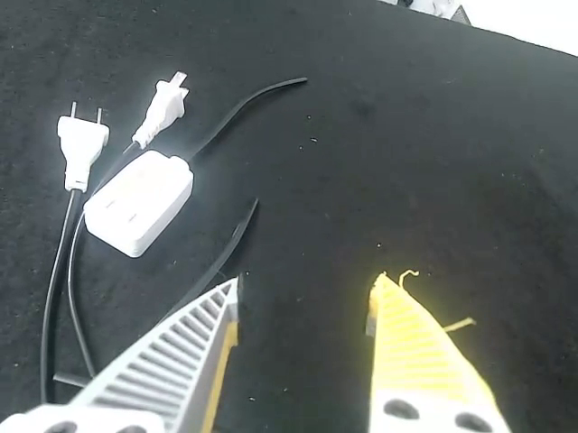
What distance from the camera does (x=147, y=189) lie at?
19.2 centimetres

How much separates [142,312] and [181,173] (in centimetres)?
6.8

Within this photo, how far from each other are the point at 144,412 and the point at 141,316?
0.115m

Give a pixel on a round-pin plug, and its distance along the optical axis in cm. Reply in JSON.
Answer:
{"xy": [81, 144], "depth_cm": 20.8}

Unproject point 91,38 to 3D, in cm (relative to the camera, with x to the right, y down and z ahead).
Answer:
(-12.1, -11.2, 26.6)

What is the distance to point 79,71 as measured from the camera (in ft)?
0.813

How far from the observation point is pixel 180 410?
0.251 feet

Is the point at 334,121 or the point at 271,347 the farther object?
the point at 334,121

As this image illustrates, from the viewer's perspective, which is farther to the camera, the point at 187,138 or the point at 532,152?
the point at 532,152

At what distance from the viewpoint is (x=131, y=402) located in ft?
0.252

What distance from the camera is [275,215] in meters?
0.227

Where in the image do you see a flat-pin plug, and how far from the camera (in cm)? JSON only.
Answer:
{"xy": [163, 106], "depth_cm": 22.9}

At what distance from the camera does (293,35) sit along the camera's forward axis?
32.5 cm

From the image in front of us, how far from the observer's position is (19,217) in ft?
0.624

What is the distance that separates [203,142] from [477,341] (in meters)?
0.185

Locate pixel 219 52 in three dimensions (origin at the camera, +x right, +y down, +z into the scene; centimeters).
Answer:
(-4.2, -11.3, 29.0)

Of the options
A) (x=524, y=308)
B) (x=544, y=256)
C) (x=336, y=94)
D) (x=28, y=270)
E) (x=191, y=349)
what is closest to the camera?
(x=191, y=349)

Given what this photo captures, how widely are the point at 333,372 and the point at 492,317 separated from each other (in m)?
0.101

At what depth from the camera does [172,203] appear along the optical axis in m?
0.196
